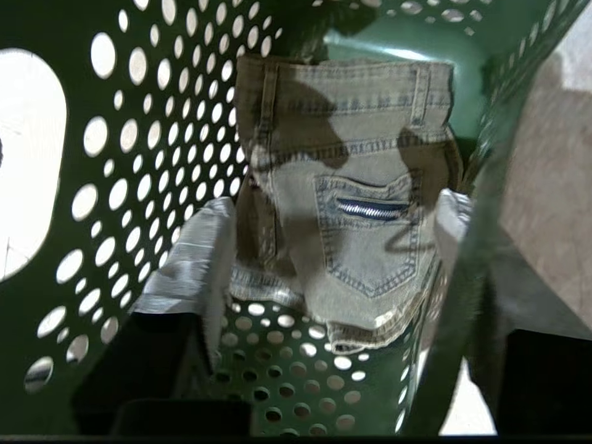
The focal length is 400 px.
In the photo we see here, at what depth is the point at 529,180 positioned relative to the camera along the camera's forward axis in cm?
35.7

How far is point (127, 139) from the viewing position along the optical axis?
0.183 meters

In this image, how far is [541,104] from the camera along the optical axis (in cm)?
34.3

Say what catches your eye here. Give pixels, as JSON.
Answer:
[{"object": "clothes", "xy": [349, 197]}, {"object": "long oval handle cut-out", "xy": [0, 166]}]

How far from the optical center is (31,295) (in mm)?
155

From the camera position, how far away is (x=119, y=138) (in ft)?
0.584

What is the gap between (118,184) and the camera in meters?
0.186

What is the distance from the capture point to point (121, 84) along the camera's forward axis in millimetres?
172

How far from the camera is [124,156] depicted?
0.605ft
